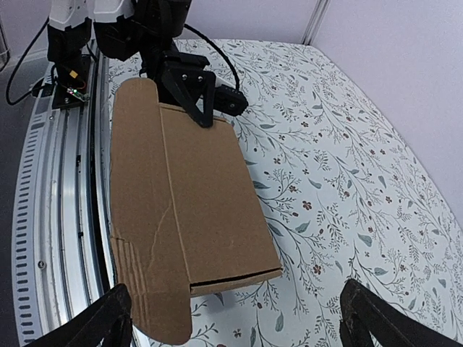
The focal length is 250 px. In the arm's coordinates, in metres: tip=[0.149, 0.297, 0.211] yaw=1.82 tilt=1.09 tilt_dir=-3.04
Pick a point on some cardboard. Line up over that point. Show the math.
Cardboard: pixel (190, 236)
Spot straight below the gripper: (190, 318)
Error right in the picture ~ -0.015 m
Error up in the picture ~ 0.053 m
Picture right, in the arm's axes = (cos(yaw), sin(yaw)) = (cos(1.82), sin(1.82)) = (-0.247, 0.969)
Picture up, in the arm's axes = (-sin(yaw), cos(yaw)) = (-0.969, -0.247)
Move = error right * picture right + error up * picture up = -0.015 * (-0.247, 0.969) + 0.053 * (-0.969, -0.247) = (-0.048, -0.028) m
New position = tip + move = (0.149, 0.297) + (-0.048, -0.028) = (0.101, 0.269) m
Length of the move = sqrt((-0.048)**2 + (-0.028)**2) = 0.056 m
Lined up before the move (within 0.02 m)? 0.056 >= 0.02, so no
